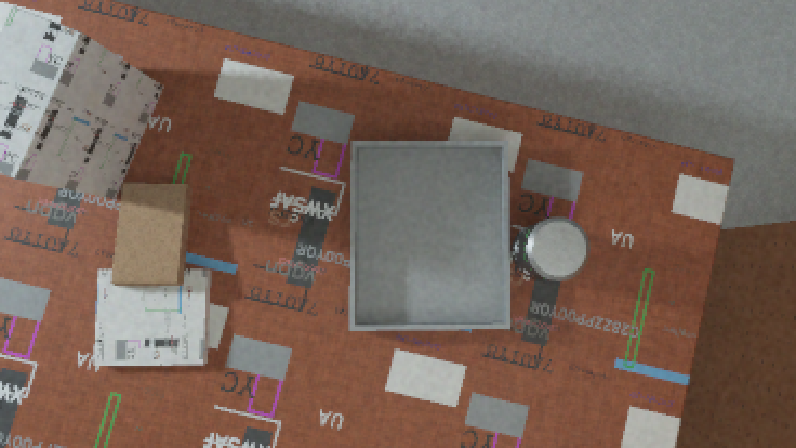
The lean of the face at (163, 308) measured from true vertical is 90 deg.
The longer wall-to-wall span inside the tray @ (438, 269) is 171 millimeters.
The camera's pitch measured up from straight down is 4 deg.
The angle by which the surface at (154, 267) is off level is 10 deg.
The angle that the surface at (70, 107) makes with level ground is 90 deg.
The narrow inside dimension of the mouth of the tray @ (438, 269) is 142 millimeters.
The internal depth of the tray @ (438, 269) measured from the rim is 27 millimeters.
